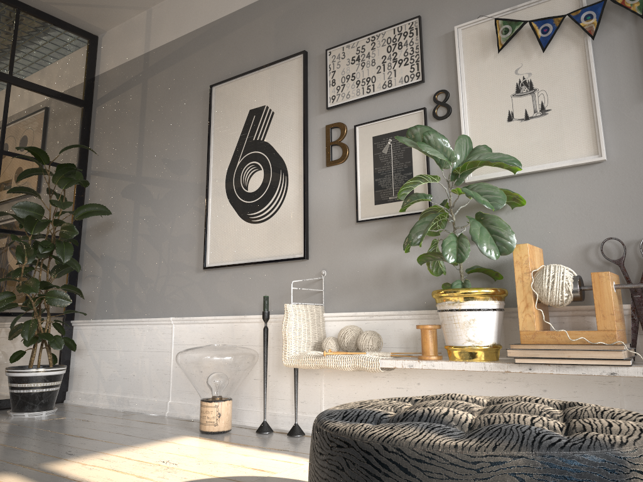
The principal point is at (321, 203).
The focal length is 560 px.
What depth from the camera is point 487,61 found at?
258 cm

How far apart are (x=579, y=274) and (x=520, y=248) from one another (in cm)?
31

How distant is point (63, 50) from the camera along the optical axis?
4525 millimetres

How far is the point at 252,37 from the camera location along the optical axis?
11.9 ft

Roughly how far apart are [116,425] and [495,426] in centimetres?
273

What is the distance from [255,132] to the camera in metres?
3.42

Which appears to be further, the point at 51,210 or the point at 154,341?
the point at 51,210

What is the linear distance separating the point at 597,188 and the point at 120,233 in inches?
127

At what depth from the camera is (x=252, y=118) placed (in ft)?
11.3

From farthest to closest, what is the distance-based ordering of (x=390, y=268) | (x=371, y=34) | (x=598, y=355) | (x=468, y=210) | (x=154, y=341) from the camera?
(x=154, y=341) > (x=371, y=34) > (x=390, y=268) > (x=468, y=210) > (x=598, y=355)

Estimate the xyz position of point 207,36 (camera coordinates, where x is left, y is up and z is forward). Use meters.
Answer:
(0.80, 1.17, 3.90)

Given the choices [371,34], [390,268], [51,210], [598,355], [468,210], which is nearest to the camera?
[598,355]

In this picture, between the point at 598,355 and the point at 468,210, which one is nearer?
the point at 598,355

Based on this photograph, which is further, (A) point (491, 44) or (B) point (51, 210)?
(B) point (51, 210)

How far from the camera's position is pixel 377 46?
298 centimetres

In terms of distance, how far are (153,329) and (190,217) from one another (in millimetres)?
786

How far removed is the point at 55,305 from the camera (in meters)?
3.52

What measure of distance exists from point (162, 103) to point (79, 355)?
198cm

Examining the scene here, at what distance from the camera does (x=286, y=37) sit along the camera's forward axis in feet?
11.2

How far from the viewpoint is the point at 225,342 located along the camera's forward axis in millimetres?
3289

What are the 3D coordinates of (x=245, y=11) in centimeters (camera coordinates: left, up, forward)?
(51, 128, 370)

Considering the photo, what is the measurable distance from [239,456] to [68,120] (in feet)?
10.6

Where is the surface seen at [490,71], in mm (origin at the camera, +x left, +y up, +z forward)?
(-779, 606, 2567)
